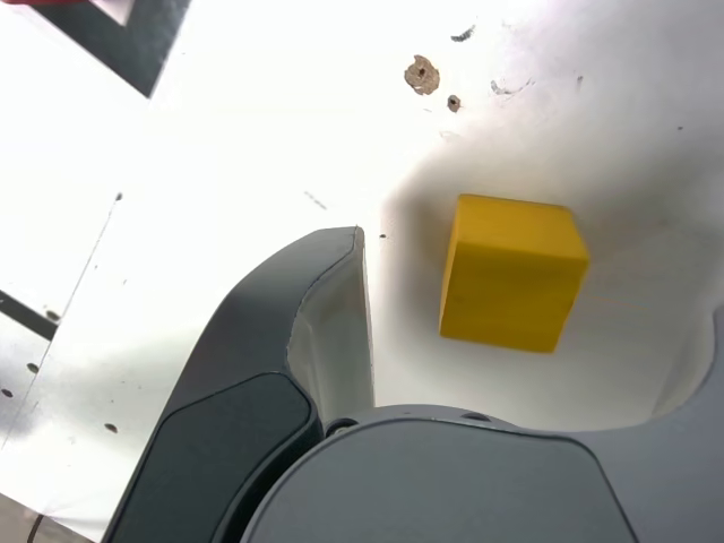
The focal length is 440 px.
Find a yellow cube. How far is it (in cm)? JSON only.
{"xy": [516, 265], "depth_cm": 13.7}
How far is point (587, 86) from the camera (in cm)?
14.2
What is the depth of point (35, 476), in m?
0.39
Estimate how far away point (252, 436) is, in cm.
6.6
